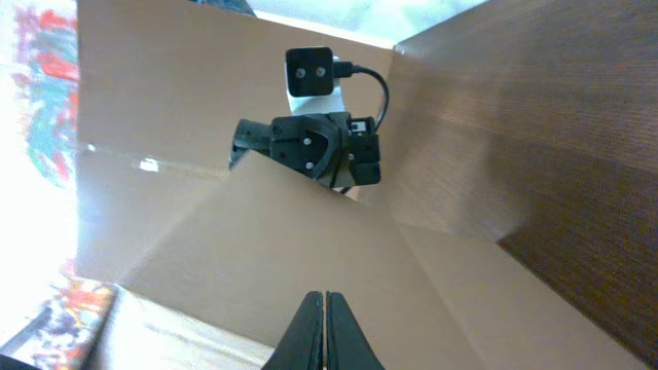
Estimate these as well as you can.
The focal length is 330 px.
How far away does the spot at pixel (300, 124) sit from the point where this was shot?
A: 55.7 centimetres B: 29.6 centimetres C: 15.7 centimetres
B
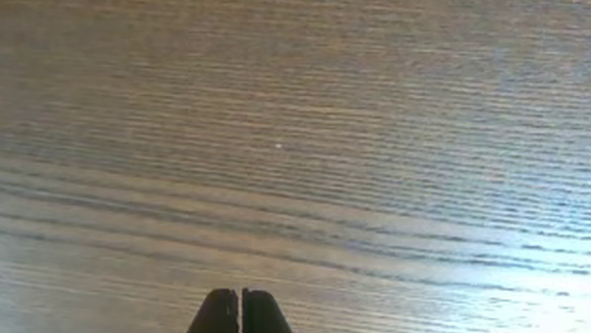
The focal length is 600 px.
How far away does the spot at pixel (530, 152) sit from the point where this was shot?
A: 5.0 centimetres B: 10.7 centimetres C: 22.8 centimetres
C
